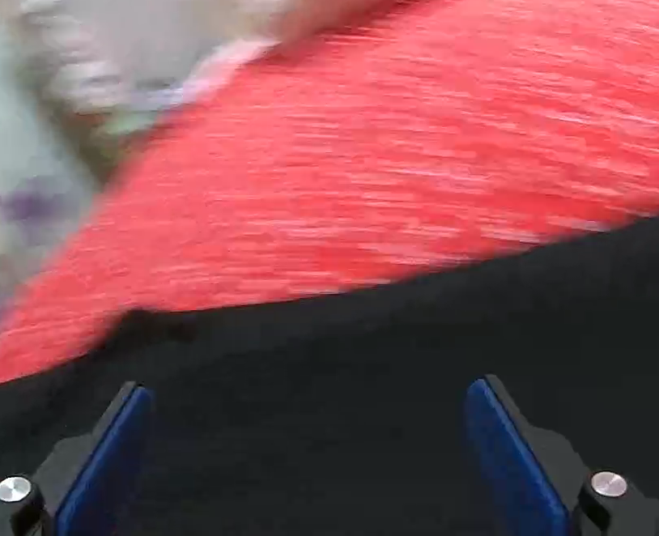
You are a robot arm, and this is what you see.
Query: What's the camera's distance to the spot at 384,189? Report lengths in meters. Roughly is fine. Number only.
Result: 0.40
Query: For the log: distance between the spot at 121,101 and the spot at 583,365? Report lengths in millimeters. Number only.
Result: 2210
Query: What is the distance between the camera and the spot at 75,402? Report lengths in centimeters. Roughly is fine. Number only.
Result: 35
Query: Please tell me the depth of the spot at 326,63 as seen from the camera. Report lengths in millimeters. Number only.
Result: 898
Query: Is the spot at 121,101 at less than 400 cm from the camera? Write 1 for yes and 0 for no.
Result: 1
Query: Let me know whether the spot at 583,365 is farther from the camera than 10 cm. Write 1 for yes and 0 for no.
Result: 1
